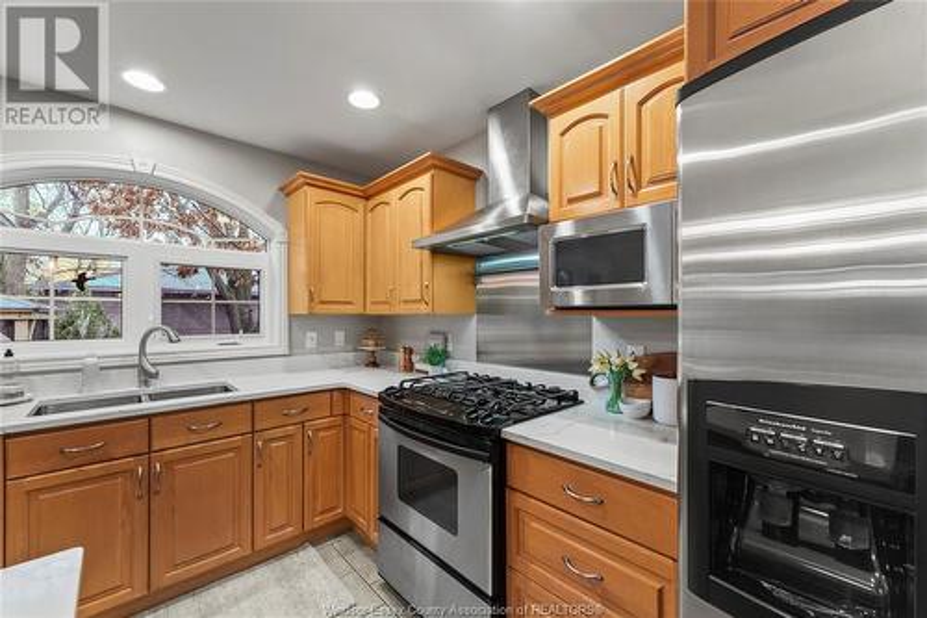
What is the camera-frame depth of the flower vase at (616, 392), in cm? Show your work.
Edges: (616, 370), (613, 414)
True size parallel to the image plane ~ 18.2 cm
Size in pixels = sqrt((616 - 613)**2 + (414 - 370)**2) = 44 px
Focal length ~ 400 px
Depth = focal length * true size / size in pixels = 400 * 18.2 / 44 = 165.5 cm
